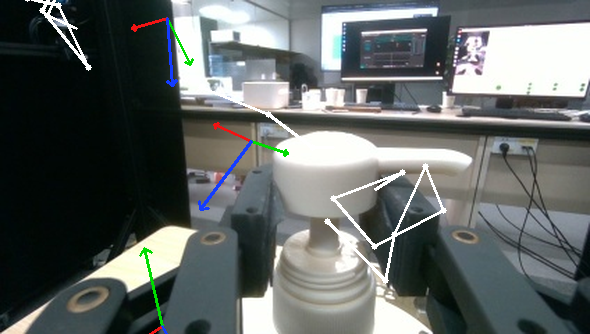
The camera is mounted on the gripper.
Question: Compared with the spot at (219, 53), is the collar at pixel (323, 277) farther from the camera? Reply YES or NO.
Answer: NO

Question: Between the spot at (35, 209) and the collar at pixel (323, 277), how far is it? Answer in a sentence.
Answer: That's roughly 1.48 metres.

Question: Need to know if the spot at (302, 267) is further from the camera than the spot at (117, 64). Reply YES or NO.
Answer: NO

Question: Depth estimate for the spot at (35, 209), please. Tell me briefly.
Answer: Estimated at 1.16 metres.

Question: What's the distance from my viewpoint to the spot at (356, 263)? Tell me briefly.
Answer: 0.08 metres, roughly.

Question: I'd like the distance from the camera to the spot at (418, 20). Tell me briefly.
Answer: Roughly 1.68 metres from the viewpoint.

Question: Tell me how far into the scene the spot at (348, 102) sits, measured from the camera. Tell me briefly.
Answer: Around 2.04 metres.

